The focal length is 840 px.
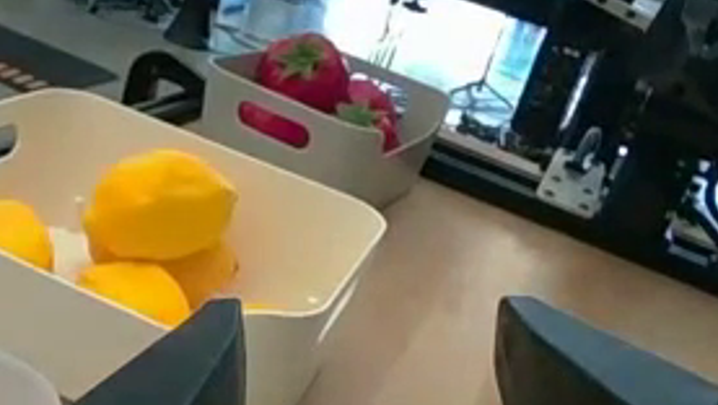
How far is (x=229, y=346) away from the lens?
90 mm

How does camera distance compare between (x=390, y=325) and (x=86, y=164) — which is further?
(x=390, y=325)

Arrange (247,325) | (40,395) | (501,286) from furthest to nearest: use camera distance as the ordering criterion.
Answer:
(501,286), (247,325), (40,395)

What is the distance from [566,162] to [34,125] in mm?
490

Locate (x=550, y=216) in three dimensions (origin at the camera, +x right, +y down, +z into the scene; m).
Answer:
(0.161, 0.012, 0.731)

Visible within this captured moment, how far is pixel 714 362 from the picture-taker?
58.1cm

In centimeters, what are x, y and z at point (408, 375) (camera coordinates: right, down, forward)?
(2.5, 9.1, 44.6)

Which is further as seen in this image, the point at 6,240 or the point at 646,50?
the point at 646,50

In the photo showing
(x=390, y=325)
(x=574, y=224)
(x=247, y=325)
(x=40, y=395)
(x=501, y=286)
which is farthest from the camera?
(x=574, y=224)

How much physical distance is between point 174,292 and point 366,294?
18.1 cm

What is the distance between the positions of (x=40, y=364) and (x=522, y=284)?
0.36 m

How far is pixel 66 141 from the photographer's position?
0.44 metres

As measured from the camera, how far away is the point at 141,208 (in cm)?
35.5

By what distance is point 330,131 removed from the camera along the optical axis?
543 mm

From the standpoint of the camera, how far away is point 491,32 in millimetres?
1411

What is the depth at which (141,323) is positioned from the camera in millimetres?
313

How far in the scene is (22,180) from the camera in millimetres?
429

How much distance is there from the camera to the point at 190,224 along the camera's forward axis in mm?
369

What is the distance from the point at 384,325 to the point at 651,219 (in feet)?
1.05

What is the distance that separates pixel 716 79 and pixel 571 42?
0.10m

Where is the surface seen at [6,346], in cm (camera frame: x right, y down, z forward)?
(-14.8, 6.0, 34.0)

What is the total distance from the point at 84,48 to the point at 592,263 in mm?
3285

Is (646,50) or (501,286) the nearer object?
(646,50)
